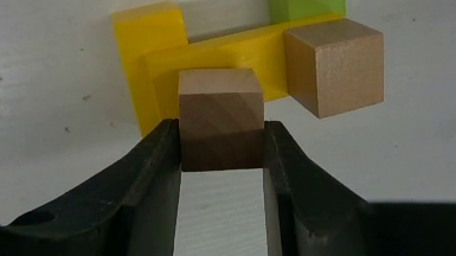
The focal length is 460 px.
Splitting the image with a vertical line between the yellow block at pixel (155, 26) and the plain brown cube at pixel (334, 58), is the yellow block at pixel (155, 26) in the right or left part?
Left

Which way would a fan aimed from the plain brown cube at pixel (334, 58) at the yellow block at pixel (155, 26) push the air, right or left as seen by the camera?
Left

